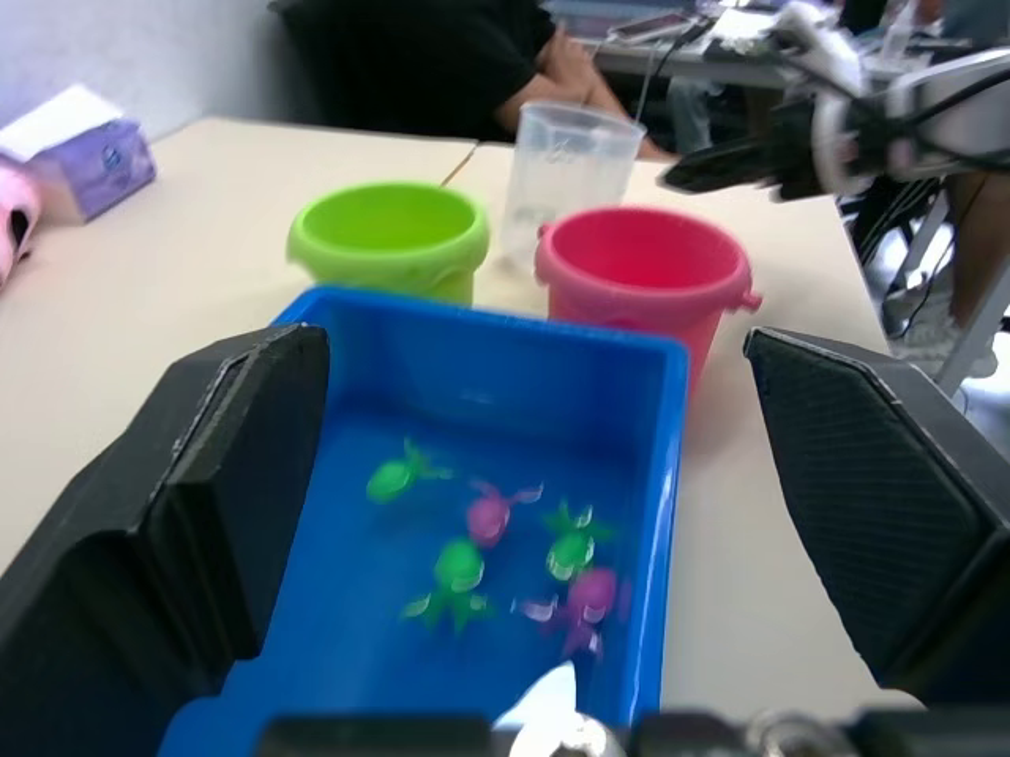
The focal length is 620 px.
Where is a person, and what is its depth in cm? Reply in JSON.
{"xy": [458, 62], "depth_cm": 87.7}
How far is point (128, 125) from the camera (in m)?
0.598
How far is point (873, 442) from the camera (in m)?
0.068
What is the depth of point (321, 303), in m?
0.306
